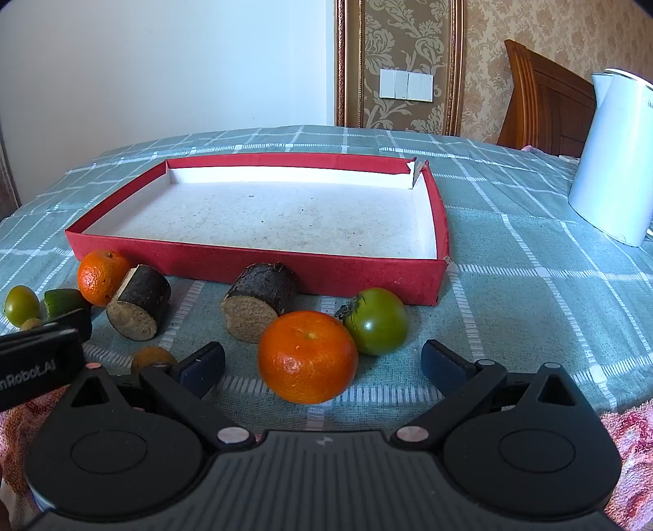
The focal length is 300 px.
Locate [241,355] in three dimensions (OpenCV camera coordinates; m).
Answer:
(-0.044, 0.044, 0.155)

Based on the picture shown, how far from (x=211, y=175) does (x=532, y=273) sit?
0.357m

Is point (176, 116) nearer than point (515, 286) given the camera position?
No

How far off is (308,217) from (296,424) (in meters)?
0.187

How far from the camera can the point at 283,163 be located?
0.327 m

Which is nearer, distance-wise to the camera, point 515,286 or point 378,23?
point 515,286

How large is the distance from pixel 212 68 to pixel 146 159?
420 millimetres

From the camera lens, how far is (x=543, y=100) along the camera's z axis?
2.471 ft

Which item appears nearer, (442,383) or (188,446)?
(188,446)

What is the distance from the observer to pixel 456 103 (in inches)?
31.47

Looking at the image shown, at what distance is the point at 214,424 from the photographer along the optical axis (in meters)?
0.059

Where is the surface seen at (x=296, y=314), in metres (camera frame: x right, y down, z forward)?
(-0.012, 0.019, 0.137)

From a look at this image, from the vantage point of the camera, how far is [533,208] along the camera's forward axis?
308 mm

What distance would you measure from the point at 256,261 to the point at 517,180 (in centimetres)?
42.1

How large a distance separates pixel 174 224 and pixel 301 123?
2.350 ft

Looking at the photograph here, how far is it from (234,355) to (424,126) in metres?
0.911

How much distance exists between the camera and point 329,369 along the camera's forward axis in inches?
4.65

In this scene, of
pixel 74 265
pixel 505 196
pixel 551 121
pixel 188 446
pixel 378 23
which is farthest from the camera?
pixel 551 121

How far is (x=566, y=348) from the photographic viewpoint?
0.484 feet

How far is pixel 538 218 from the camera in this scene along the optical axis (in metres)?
0.286

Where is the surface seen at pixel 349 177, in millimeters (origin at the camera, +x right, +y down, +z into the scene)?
(29, -104, 324)

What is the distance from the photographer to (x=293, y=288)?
0.566ft

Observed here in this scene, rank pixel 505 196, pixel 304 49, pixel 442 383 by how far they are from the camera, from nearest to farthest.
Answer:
pixel 442 383
pixel 505 196
pixel 304 49
